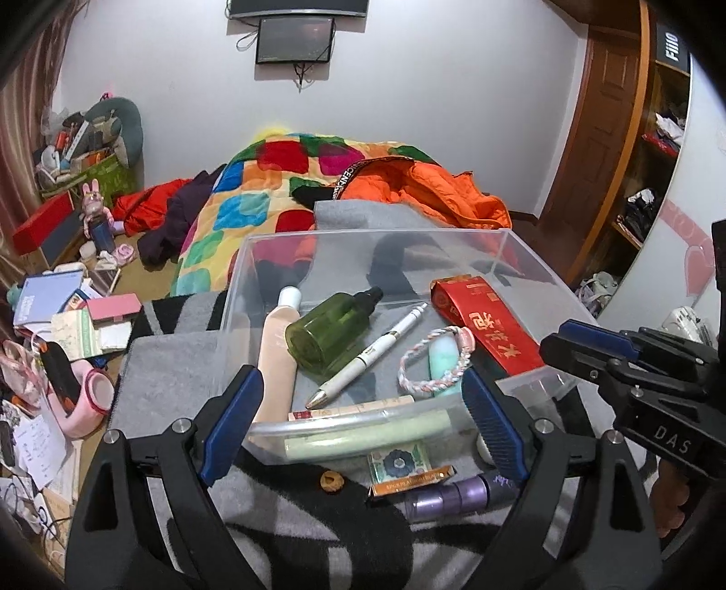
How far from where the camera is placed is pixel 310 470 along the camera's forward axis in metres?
0.145

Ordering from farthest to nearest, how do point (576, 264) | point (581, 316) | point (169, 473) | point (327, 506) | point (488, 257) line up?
point (576, 264)
point (488, 257)
point (581, 316)
point (327, 506)
point (169, 473)

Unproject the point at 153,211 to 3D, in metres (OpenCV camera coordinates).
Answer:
(-0.801, -0.311, 0.809)

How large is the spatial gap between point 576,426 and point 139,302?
84.9 centimetres

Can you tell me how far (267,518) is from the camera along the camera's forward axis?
11.6cm

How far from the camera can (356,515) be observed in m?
0.124

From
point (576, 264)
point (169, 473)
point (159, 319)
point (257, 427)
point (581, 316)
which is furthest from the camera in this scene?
point (576, 264)

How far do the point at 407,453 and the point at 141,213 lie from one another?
1.159m

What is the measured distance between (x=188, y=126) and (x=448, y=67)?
162.9 centimetres

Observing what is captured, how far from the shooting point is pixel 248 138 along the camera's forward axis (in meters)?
1.382

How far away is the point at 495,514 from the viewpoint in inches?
4.79

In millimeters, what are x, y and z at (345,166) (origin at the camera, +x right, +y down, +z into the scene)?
(-53, -368, 754)

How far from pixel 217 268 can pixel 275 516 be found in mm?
425

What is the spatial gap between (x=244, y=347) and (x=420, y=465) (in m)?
0.133

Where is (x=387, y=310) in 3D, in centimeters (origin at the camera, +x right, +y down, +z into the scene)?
(2.3, 1.7, 26.6)

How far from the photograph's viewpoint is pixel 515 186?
6.487ft

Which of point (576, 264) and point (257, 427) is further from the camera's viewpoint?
point (576, 264)

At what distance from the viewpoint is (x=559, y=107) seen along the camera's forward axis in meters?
1.452

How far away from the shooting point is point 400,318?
256 millimetres

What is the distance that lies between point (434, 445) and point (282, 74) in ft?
5.664

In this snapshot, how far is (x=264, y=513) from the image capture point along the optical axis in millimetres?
118

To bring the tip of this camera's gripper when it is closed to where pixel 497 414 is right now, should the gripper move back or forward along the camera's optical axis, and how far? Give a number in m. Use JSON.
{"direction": "back", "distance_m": 0.052}

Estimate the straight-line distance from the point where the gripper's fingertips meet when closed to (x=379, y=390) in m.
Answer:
0.077

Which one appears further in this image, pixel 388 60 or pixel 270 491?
pixel 388 60

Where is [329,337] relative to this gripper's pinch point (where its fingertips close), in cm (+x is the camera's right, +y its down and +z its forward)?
(-2.3, -0.5, 5.5)

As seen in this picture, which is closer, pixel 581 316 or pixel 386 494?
pixel 386 494

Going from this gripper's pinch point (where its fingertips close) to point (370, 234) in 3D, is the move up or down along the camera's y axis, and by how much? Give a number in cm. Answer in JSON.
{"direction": "up", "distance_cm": 8.3}
